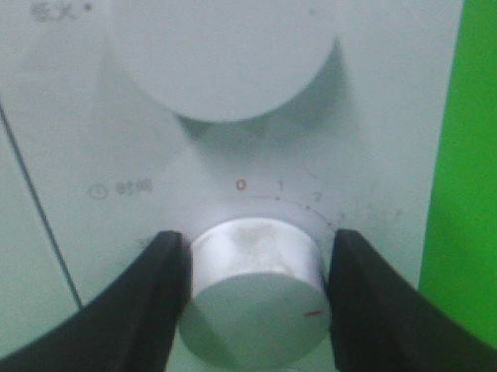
Question: How much should the claw move across and up or down to aim at the round white dial at pixel (x=220, y=7) in cm? A rough figure will do. Answer in JSON. Count right and down as positive.
Answer: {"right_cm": -1, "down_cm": -6}

